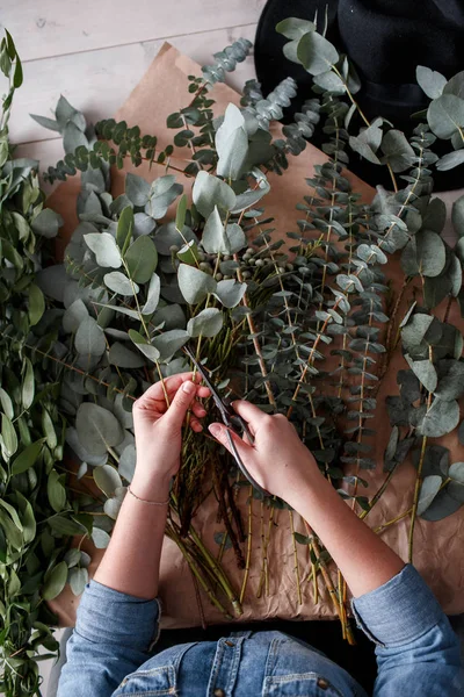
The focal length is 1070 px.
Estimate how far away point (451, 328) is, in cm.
135.7
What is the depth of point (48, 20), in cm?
157.0
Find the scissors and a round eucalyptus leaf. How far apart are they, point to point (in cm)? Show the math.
Scissors: pixel (227, 422), depth ≈ 119.4 cm
Round eucalyptus leaf: pixel (231, 144), depth ≈ 119.0 cm
Gap across the image ≈ 30.8 cm
Depth gap = 119.4 - 119.0 = 0.4 cm
Distance = sqrt(gap across the image^2 + depth gap^2) = sqrt(30.8^2 + 0.4^2) = 30.8 cm
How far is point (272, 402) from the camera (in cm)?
130.7
